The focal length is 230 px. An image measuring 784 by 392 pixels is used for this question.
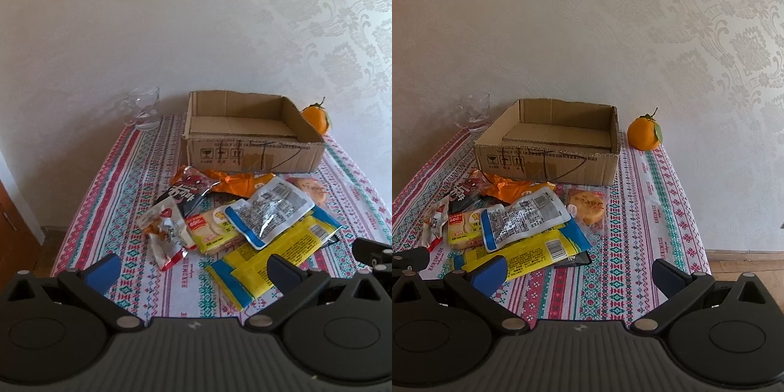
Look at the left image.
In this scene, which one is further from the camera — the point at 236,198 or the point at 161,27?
the point at 161,27

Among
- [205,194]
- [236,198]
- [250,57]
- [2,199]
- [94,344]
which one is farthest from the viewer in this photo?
[2,199]

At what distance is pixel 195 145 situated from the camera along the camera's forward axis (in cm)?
34.5

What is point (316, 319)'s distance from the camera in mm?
54

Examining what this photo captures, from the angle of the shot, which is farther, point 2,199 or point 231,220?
point 2,199

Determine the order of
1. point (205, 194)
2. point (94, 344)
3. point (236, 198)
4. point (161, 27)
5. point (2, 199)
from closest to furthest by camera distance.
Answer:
point (94, 344) → point (205, 194) → point (236, 198) → point (161, 27) → point (2, 199)

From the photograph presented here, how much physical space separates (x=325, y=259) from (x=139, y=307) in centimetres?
23.7

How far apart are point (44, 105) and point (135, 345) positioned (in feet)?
2.366

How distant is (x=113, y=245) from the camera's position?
0.907 feet

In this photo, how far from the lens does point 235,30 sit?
42.4cm

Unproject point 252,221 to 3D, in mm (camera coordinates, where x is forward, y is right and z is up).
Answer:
(271, 70, -32)

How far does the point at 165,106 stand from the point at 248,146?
0.317 m

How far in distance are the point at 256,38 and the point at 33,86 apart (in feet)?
2.075

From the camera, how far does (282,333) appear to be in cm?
5.2

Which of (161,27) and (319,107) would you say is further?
(319,107)

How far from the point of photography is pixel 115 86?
514mm

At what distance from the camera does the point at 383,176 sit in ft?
2.272

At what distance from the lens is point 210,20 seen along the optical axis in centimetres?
41.0

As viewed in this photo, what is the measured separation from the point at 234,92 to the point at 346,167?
319 mm

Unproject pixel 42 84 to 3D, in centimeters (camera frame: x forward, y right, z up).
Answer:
(47.8, -44.3, 32.9)

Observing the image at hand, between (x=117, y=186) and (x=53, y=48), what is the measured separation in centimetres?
46.5

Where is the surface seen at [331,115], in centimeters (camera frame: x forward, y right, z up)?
(55.9, 41.2, 24.6)

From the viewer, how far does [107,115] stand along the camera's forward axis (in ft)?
1.862
